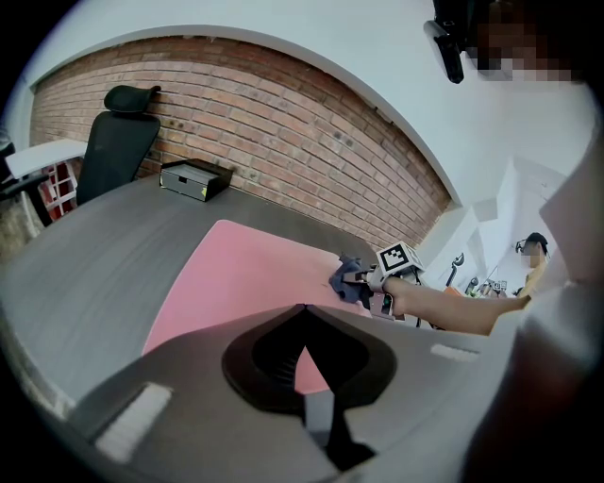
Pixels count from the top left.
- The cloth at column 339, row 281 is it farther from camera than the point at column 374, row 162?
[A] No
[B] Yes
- A
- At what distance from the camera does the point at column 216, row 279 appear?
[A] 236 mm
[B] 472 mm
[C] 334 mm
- A
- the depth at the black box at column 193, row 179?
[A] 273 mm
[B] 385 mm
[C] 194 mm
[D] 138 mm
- B
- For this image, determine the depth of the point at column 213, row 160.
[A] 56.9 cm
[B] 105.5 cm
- A
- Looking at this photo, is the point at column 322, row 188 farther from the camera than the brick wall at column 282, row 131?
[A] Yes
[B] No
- A
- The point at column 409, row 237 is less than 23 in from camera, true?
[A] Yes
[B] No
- B
